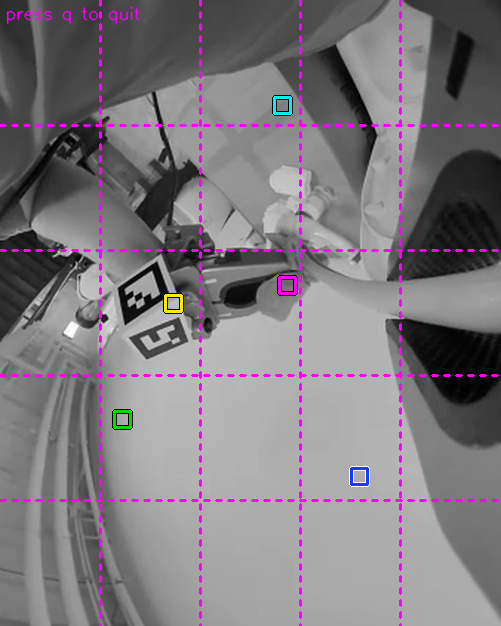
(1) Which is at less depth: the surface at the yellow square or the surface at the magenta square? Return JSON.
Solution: {"estimate": "surface at the yellow square"}
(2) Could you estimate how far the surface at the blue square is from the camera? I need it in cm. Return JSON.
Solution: {"estimate_cm": 44.9}
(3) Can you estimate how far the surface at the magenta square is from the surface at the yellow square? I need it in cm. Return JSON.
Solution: {"estimate_cm": 12.1}
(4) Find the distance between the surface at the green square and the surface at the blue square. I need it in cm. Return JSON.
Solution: {"estimate_cm": 173.3}
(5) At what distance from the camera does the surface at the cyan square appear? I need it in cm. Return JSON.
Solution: {"estimate_cm": 45.0}
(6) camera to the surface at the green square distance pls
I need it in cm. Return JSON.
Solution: {"estimate_cm": 155.7}
